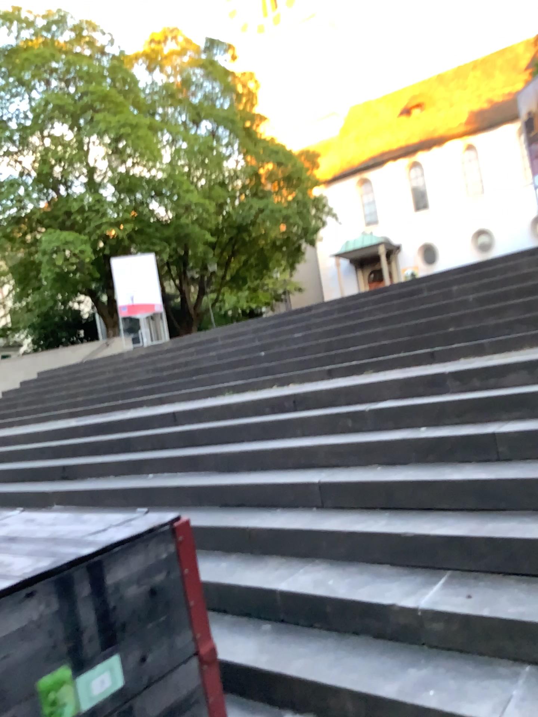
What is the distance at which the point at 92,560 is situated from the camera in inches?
61.5

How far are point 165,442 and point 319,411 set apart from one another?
1359 mm

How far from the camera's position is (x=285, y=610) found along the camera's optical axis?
99.3 inches

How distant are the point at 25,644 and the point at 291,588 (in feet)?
4.52

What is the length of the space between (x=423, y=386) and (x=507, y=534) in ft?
4.84

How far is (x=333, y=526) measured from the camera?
2859 millimetres

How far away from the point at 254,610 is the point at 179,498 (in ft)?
4.46

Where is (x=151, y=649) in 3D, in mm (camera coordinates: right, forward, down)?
(-328, 1667, 843)

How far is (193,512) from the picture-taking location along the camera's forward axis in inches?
140

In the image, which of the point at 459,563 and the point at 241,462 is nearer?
the point at 459,563

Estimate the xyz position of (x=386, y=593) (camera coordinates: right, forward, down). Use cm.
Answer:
(46, 229, 94)

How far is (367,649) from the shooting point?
217 centimetres

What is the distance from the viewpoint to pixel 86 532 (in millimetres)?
1795

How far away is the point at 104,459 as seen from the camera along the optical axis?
192 inches

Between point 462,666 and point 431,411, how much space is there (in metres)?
1.66

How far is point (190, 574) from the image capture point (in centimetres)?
183

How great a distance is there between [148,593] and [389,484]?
5.21 ft

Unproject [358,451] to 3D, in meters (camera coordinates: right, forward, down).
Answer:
(0.52, 3.38, 0.57)

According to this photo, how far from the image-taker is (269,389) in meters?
4.95
